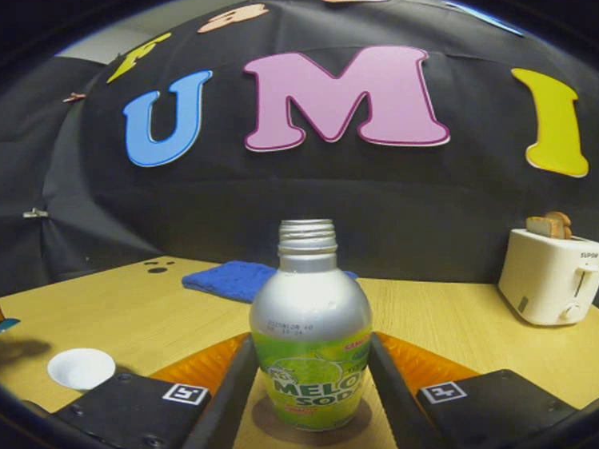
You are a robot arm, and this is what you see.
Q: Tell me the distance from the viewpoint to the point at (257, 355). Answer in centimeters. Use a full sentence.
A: The camera sees the point at (257, 355) at a depth of 11.2cm.
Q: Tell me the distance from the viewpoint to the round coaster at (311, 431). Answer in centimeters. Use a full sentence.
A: The camera sees the round coaster at (311, 431) at a depth of 10.7cm.
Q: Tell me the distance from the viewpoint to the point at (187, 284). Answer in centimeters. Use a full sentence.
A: The camera sees the point at (187, 284) at a depth of 42.5cm.
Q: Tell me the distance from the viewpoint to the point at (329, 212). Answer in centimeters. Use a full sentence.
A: The camera sees the point at (329, 212) at a depth of 45.2cm.
